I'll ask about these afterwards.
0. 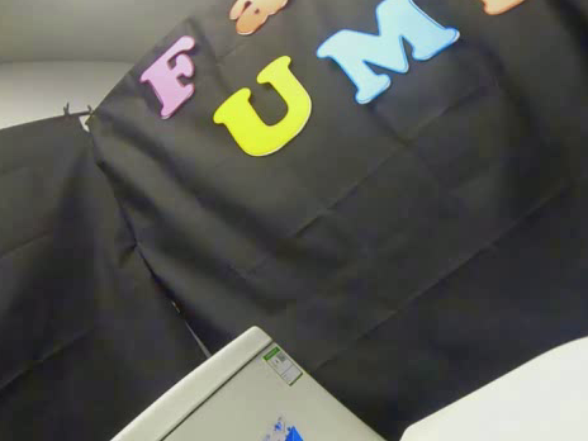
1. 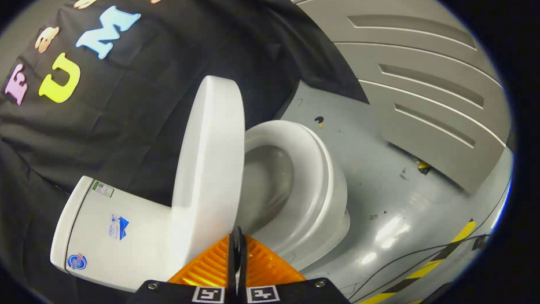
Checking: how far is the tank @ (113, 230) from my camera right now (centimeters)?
The distance between the lens and the tank @ (113, 230) is 28.3 cm.

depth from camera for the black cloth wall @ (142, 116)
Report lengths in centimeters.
The black cloth wall @ (142, 116) is at a depth of 80.5 cm.

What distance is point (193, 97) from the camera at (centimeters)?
In this image, the depth of point (193, 97) is roughly 89.2 cm.

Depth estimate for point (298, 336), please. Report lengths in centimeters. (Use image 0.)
From the lens, point (298, 336) is about 119.0 cm away.

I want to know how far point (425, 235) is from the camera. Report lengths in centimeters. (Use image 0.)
The distance between the lens and point (425, 235) is 104.5 cm.

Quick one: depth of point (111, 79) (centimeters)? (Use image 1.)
Looking through the camera, point (111, 79) is about 66.3 cm away.

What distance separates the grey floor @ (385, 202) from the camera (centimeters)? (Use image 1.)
The grey floor @ (385, 202) has a depth from the camera of 52.7 cm.

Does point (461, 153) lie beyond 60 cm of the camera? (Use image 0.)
Yep.

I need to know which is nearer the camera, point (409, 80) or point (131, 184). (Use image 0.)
Point (409, 80) and point (131, 184) differ in depth, and the closer of them is point (409, 80).

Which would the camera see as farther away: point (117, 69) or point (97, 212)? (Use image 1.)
Checking point (117, 69) against point (97, 212), the farther from the camera turns out to be point (117, 69).

